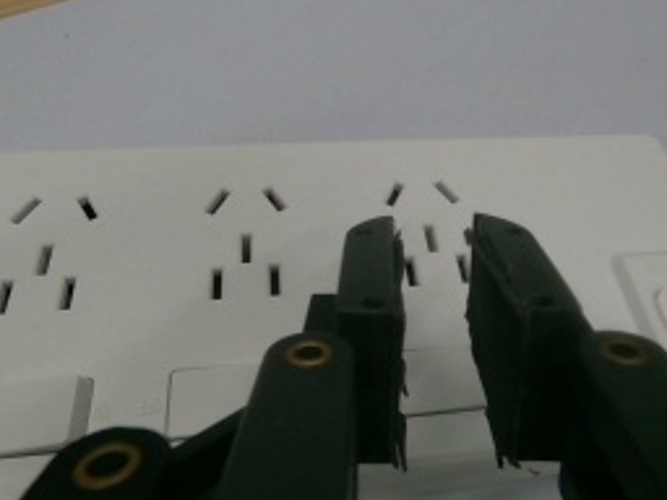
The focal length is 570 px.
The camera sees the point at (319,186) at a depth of 0.144m.
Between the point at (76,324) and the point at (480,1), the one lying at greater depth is the point at (480,1).
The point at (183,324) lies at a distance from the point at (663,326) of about 0.106m.
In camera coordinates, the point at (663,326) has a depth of 0.124m.
